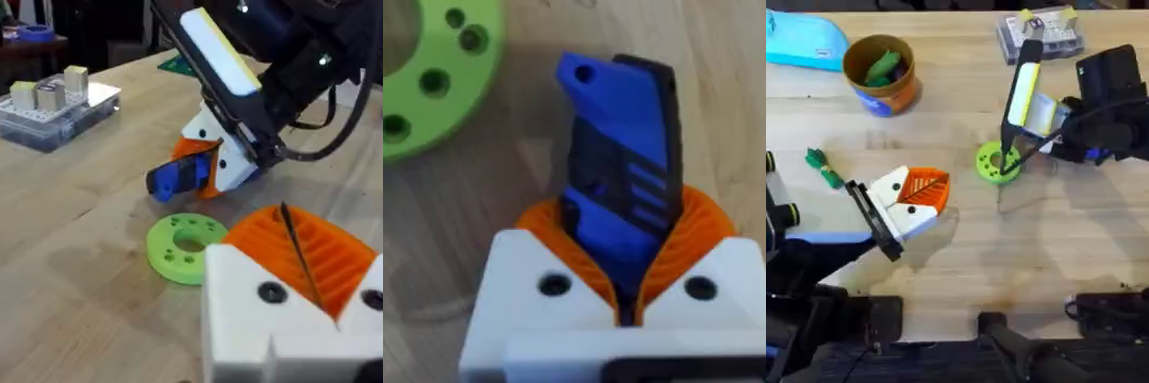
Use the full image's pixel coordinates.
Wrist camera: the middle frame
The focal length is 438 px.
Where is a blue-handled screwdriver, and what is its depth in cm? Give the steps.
Location: (620, 157)
Edges: (565, 190), (681, 186)
Size in pixels = sqrt((681 - 565)**2 + (190 - 186)**2) = 116 px
True size ~ 4.4 cm
Distance from the camera = focal length * true size / size in pixels = 438 * 4.4 / 116 = 16.6 cm
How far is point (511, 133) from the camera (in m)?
0.178
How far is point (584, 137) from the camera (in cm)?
16.3
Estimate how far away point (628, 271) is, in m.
0.168
